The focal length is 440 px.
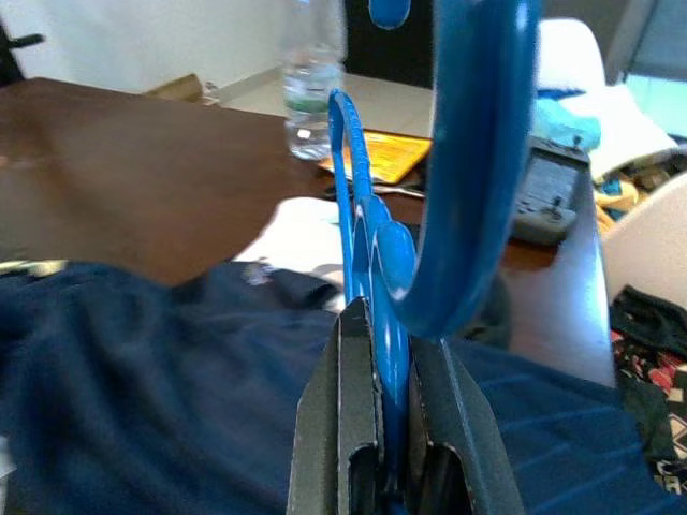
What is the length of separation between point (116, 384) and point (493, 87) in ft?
0.723

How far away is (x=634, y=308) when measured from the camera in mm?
633

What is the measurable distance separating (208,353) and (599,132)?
44.57 inches

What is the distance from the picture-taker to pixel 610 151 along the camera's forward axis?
103.7 cm

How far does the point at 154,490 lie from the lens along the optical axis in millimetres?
174

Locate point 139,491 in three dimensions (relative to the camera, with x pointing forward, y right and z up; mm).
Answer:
(175, -83, -98)

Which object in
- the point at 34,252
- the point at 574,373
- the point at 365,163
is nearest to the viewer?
the point at 365,163

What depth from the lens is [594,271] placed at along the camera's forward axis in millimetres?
406

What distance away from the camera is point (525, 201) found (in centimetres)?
44.6

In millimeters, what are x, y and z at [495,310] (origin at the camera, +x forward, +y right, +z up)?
(346, 121, -47)

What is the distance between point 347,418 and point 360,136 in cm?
10.5

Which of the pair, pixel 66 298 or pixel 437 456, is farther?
pixel 66 298

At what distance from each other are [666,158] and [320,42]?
3.024 feet

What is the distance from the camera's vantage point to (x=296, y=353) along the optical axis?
0.772 feet

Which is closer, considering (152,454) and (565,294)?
(152,454)

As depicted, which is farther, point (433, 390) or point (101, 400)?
point (101, 400)

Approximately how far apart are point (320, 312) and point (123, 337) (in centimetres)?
11.0

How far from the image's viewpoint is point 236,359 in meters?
0.227

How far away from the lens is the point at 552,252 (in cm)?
42.9

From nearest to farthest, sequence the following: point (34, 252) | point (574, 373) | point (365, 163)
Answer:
point (365, 163)
point (574, 373)
point (34, 252)

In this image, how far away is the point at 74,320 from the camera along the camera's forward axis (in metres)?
0.226

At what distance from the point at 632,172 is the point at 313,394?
1214 millimetres

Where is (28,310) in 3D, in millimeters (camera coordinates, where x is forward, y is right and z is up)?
(244, -178, -34)
